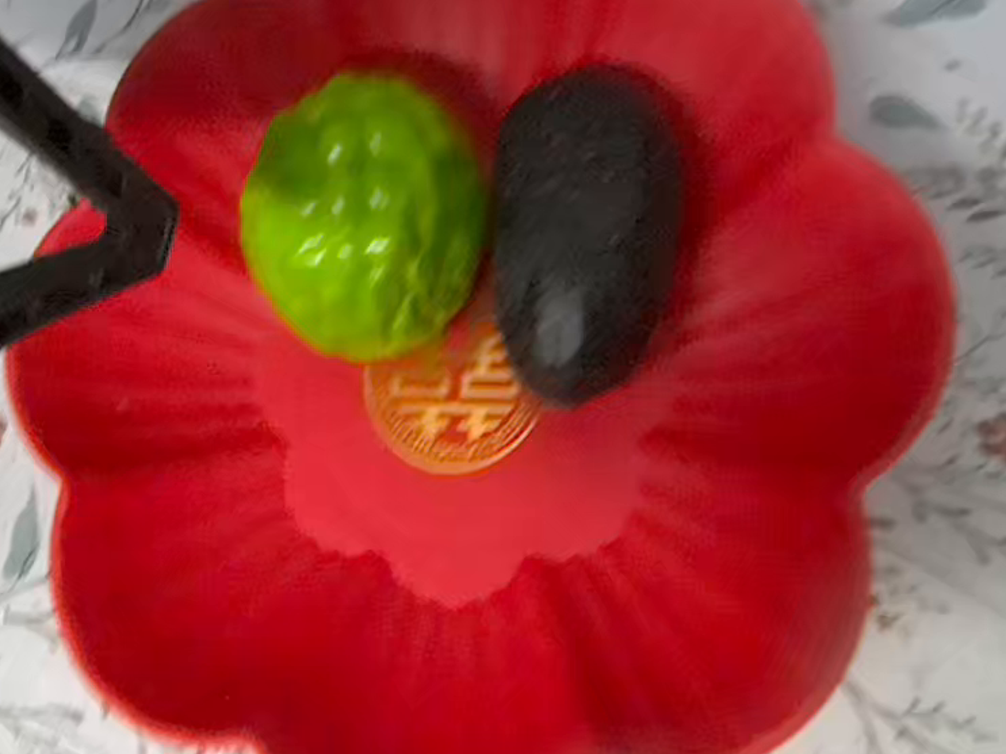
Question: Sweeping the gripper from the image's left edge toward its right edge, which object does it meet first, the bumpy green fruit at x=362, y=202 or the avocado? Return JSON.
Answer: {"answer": "the bumpy green fruit"}

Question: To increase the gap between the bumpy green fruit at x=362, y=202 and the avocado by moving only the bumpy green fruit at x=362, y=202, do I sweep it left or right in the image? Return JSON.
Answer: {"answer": "left"}

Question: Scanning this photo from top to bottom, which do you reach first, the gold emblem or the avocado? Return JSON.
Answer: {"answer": "the avocado"}

